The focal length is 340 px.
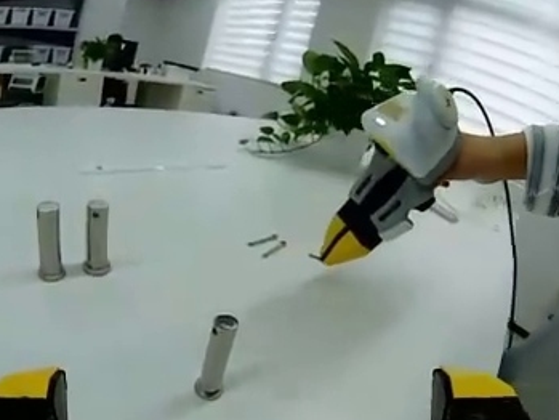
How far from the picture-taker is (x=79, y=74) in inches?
91.20

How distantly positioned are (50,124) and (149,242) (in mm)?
564

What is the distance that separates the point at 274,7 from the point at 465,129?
2422 millimetres

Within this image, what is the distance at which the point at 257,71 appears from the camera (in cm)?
352.9

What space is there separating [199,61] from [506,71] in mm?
3676

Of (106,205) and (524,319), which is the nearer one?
(106,205)

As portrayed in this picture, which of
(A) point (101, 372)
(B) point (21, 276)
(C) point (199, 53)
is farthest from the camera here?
(C) point (199, 53)

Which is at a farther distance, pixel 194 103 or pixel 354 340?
pixel 194 103

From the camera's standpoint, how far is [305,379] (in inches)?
8.99

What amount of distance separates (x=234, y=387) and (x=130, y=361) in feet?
0.238

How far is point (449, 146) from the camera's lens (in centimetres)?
25.5

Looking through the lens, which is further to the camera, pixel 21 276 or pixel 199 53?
pixel 199 53

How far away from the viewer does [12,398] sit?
2.47 inches

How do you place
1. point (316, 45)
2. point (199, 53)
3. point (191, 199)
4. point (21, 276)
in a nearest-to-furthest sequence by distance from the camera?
point (21, 276), point (191, 199), point (316, 45), point (199, 53)

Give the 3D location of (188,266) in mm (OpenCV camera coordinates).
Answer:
(-89, 55, 320)

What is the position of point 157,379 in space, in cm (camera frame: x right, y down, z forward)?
(-7.7, 10.9, 19.0)

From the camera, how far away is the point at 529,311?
183.0cm

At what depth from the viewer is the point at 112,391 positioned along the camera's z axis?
0.548 feet

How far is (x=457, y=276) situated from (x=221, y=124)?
90.7cm

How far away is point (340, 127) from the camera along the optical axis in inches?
34.03

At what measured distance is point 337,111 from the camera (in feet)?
2.838

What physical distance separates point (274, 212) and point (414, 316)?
0.258 meters

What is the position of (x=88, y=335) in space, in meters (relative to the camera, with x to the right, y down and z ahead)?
(-0.133, 0.088, 0.199)
